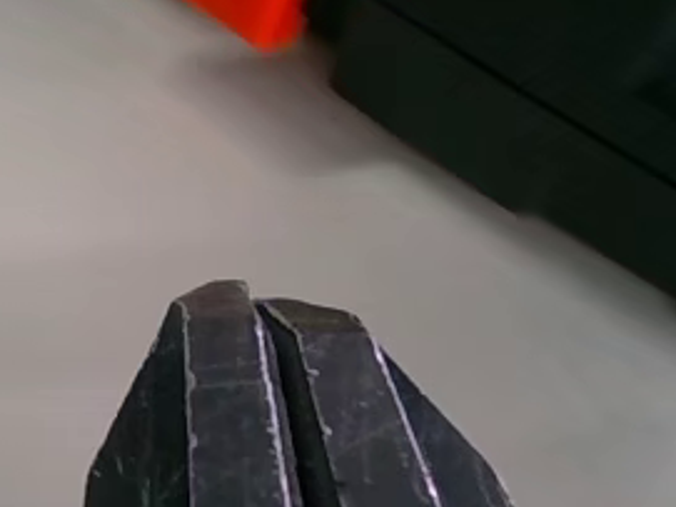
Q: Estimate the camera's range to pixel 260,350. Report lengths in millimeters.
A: 80
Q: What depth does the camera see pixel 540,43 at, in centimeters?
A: 15.0
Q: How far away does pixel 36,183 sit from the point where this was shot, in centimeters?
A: 16.4
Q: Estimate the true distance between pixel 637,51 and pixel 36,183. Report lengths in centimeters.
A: 9.5
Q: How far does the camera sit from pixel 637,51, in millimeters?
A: 143
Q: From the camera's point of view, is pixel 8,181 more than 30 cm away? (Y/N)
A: N
